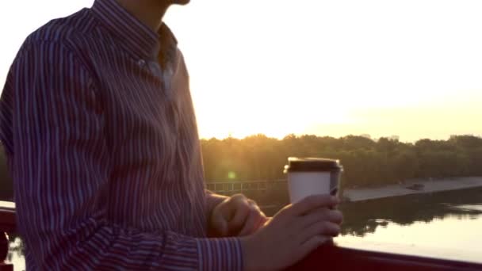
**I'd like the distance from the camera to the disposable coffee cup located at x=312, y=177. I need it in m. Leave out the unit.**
1.31

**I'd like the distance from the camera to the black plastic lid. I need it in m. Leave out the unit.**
1.31

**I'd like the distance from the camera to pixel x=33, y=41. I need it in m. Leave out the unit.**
1.29

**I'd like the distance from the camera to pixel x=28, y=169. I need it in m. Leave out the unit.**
1.21

